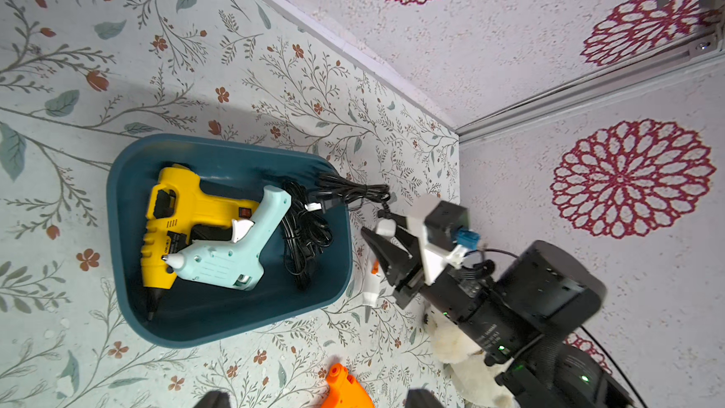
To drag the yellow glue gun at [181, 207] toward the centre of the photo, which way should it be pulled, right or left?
right

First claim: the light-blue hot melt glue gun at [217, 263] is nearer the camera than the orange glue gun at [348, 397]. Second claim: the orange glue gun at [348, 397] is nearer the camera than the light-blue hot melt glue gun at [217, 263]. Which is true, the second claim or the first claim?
the first claim

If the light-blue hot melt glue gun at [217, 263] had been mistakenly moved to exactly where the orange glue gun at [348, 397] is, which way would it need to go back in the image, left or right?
left

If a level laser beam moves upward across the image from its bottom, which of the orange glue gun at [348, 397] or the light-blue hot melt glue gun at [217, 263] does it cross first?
the orange glue gun

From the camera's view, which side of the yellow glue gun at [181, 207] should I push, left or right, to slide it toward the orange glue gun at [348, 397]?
left

